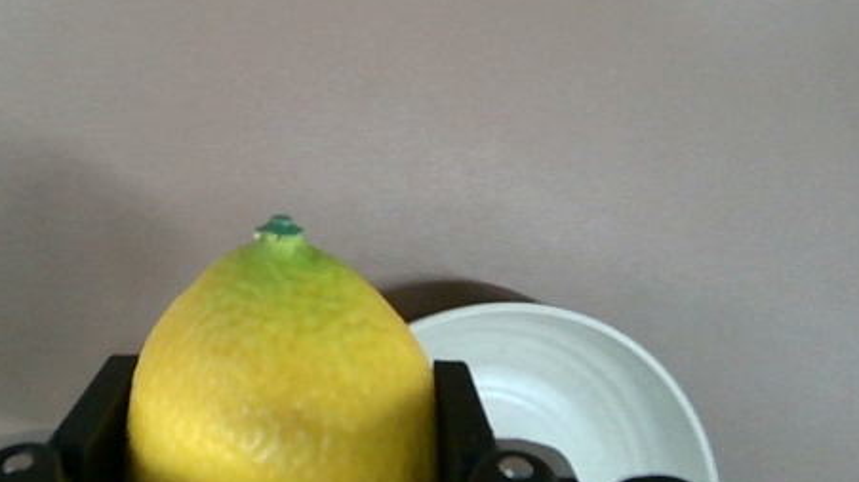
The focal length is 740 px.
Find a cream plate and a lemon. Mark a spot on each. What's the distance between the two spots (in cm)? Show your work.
Cream plate: at (566, 383), depth ≈ 27.3 cm
Lemon: at (282, 465), depth ≈ 11.7 cm
Offset across the image ≈ 10.3 cm
Depth offset = 27.3 - 11.7 = 15.6 cm
Straight-line distance = √(offset across the image² + depth offset²) = √(10.3² + 15.6²) = 18.7 cm
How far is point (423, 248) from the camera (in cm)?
27.0
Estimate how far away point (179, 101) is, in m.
0.246
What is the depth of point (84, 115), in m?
0.238
